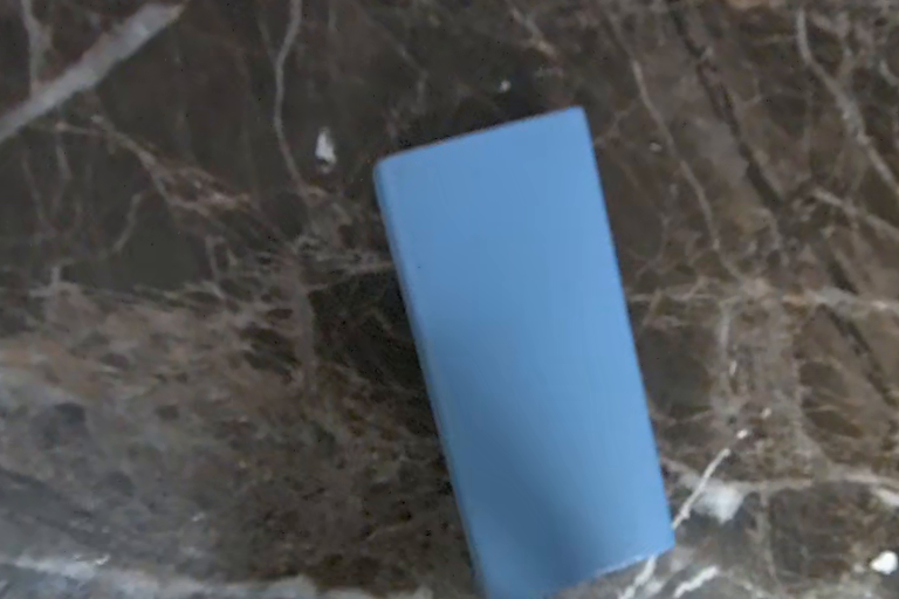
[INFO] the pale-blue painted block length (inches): 2.4
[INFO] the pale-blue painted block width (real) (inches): 1.2
